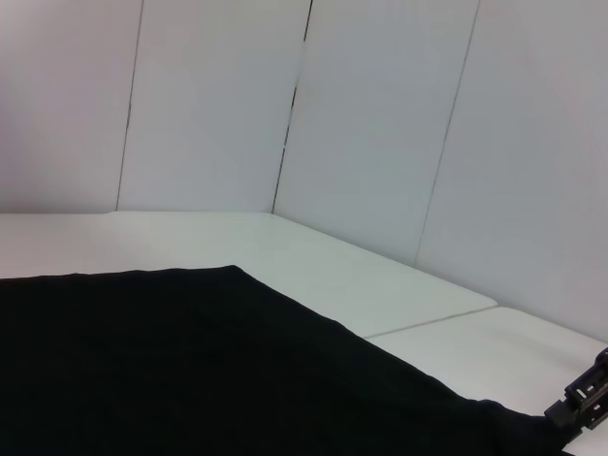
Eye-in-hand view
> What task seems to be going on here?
The gripper seems to be handling a piece of black cloth, though the exact goal isn't clear.
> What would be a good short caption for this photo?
A black cloth lies on a white surface in front of pale wall panels.
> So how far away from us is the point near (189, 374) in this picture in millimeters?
~516 mm.
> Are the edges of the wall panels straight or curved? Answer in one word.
Straight
